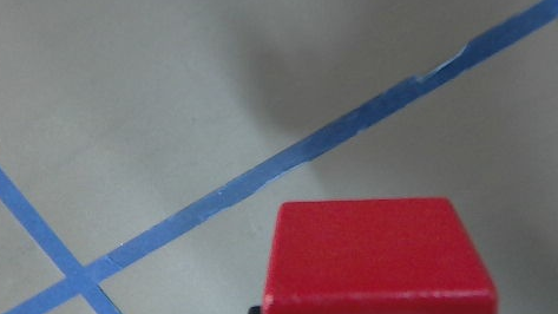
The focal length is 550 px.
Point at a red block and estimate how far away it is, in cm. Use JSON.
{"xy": [381, 303], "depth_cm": 11.4}
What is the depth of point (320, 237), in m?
0.14
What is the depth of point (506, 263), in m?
0.24
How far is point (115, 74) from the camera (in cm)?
22.4
